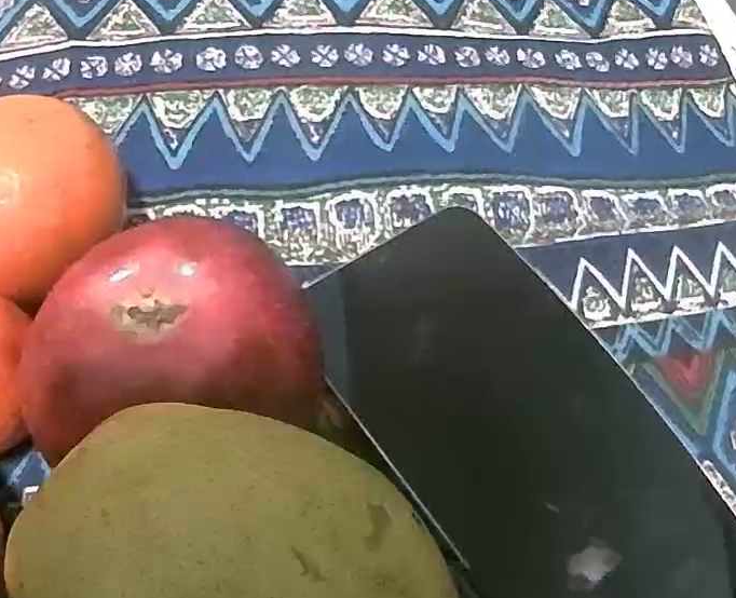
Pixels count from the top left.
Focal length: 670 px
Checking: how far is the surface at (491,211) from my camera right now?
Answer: about 9 in
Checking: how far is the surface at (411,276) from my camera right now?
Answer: about 8 in
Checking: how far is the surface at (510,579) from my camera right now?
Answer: about 6 in
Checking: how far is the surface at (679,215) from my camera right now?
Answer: about 9 in
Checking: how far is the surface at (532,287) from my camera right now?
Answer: about 8 in
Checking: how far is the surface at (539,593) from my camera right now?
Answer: about 6 in
